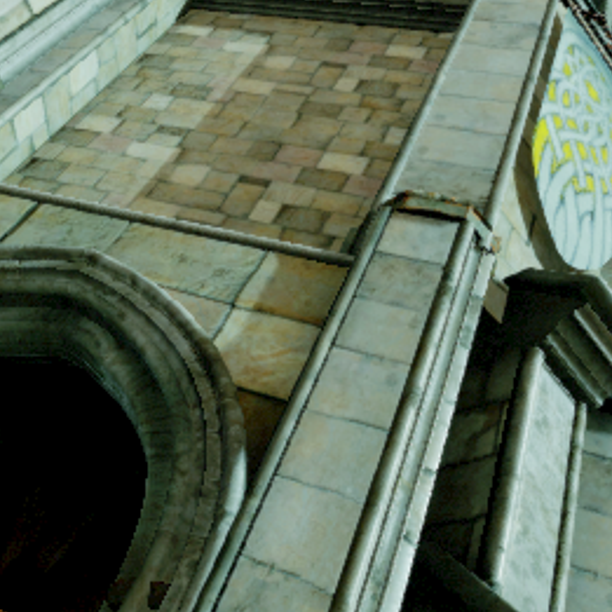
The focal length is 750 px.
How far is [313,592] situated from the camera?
3135 millimetres

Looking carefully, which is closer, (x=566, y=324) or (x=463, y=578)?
(x=463, y=578)

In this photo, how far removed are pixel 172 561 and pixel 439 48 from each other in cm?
729

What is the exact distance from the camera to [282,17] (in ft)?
32.0

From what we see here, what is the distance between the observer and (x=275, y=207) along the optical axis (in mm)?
6544

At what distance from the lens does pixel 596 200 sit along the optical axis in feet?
24.7

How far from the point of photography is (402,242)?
510 centimetres

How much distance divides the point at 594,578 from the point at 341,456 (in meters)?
2.01

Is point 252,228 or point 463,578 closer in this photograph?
point 463,578

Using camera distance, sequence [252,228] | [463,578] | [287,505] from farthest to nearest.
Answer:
[252,228] > [463,578] > [287,505]

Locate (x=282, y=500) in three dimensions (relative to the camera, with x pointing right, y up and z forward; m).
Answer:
(-0.12, -0.91, 3.47)

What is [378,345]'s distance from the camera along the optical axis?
4.34 m

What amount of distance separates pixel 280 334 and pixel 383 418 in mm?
915

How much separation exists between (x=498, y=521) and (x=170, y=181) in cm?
413

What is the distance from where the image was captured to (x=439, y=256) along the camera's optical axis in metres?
5.01

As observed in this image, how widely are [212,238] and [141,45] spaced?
4.59m

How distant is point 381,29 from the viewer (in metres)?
9.51

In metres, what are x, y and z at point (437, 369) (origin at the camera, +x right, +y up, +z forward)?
(0.68, -0.37, 4.42)

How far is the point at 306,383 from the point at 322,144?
12.7ft

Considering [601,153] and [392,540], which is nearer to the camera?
[392,540]

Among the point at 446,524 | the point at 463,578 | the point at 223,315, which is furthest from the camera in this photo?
the point at 223,315

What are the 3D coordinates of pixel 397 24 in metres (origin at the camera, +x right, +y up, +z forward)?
(0.92, 3.20, 9.50)

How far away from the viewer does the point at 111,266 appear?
475cm
